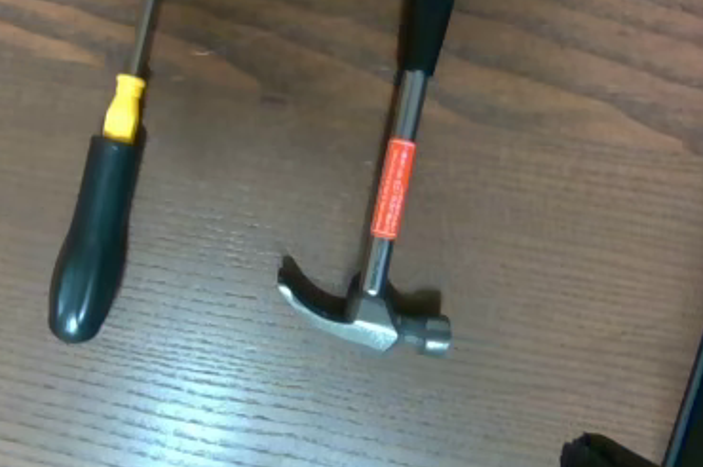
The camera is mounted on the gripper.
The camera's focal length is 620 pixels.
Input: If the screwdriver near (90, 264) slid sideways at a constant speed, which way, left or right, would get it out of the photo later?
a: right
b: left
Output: a
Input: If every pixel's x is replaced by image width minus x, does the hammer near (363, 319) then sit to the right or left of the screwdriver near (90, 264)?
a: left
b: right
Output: a
